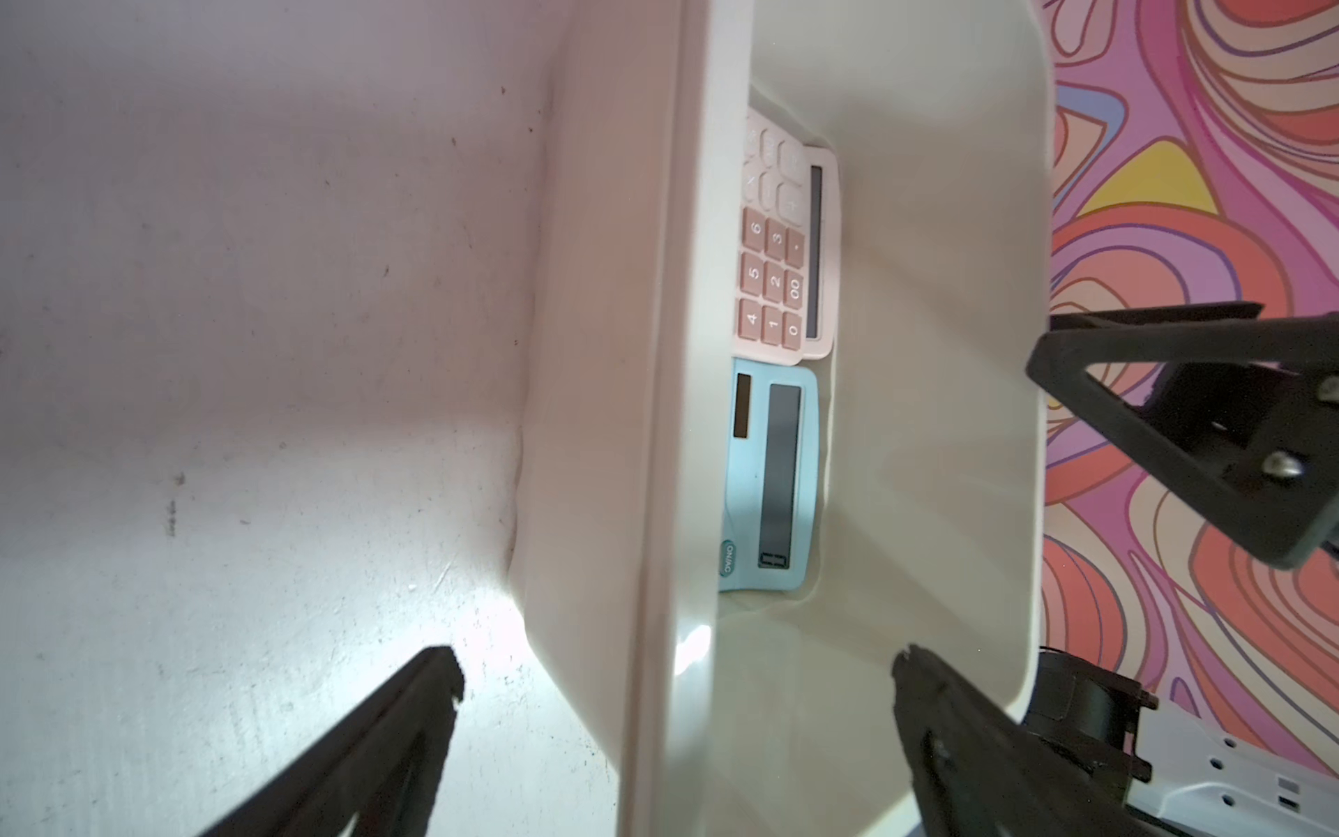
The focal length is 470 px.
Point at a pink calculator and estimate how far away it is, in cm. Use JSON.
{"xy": [788, 277], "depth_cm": 25.1}
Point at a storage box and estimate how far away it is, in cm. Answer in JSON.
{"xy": [918, 79], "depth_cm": 22.7}
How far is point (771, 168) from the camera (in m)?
0.243
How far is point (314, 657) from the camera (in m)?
0.164
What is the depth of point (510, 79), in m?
0.204
